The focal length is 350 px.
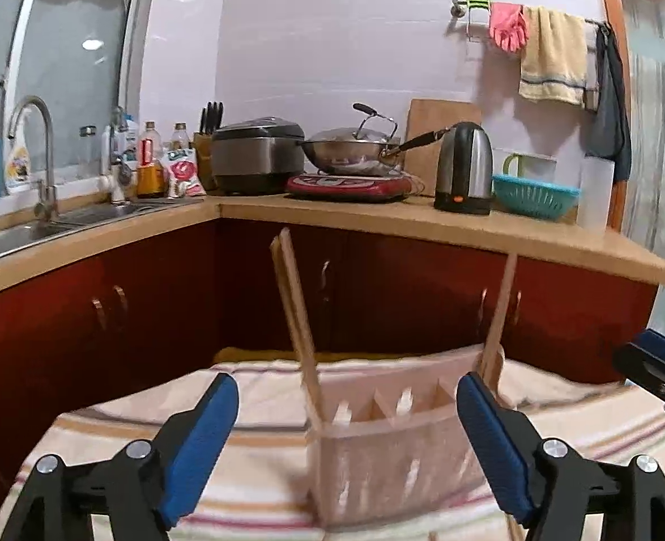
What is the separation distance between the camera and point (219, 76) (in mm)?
1461

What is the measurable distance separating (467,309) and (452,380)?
436 mm

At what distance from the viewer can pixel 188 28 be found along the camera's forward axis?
48.08 inches

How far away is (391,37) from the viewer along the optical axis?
1104 millimetres

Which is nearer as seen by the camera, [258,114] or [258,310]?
[258,310]

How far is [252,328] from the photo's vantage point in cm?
97.2

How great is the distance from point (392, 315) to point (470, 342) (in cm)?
18.7

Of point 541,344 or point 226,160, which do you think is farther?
point 226,160

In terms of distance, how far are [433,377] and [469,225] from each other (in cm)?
47.6

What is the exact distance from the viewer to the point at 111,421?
1.196ft

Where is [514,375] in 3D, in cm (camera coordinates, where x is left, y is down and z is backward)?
(-30.6, 17.5, -51.2)

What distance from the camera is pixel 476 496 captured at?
0.282m

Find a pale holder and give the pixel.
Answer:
(395,456)

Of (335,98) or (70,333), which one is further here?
(335,98)

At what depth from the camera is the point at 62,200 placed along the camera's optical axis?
0.909 metres

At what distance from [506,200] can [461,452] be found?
84.3 cm

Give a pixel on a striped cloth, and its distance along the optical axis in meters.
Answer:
(247,495), 0.288 meters

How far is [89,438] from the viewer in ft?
1.067

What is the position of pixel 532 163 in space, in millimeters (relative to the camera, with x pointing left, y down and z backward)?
(-576, -322, -866)
